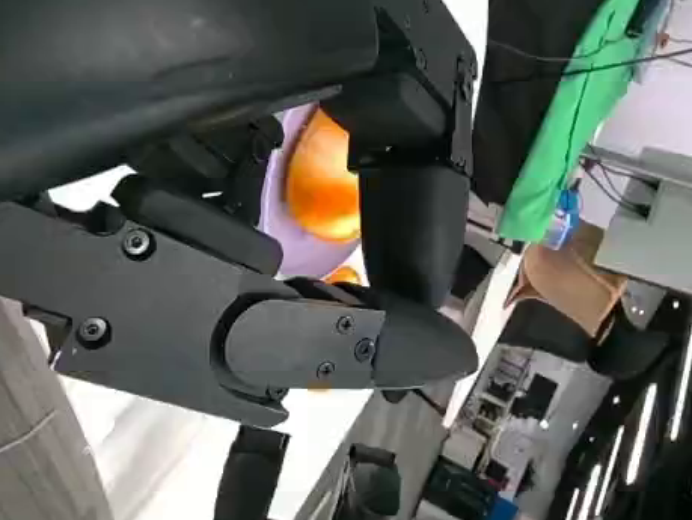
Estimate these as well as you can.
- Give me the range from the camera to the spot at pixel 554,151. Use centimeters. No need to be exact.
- 88 cm
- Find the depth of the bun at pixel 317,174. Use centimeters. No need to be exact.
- 36 cm
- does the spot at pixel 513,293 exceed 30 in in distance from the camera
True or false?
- true
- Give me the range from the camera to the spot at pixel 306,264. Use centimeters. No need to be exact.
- 41 cm
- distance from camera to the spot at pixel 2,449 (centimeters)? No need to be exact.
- 131 cm
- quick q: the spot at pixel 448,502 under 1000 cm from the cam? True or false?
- true
